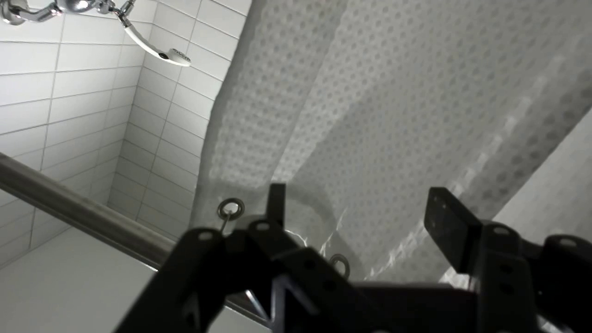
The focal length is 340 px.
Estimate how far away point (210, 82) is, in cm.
116.2
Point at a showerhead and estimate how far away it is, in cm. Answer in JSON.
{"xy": [178, 56], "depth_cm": 99.6}
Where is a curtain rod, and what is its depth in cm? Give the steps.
Position in the image: (83, 208)
Edges: (73, 226), (87, 198)
Size in pixels = √((87 − 73)² + (226 − 198)²) = 31 px
Physical size ≈ 2.5 cm
Depth = focal length × physical size ÷ size in pixels = 340 × 2.5 ÷ 31 = 27.4 cm
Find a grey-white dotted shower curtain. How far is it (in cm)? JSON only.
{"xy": [370, 120], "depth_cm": 24.0}
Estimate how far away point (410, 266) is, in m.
0.215
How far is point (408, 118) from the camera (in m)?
0.218
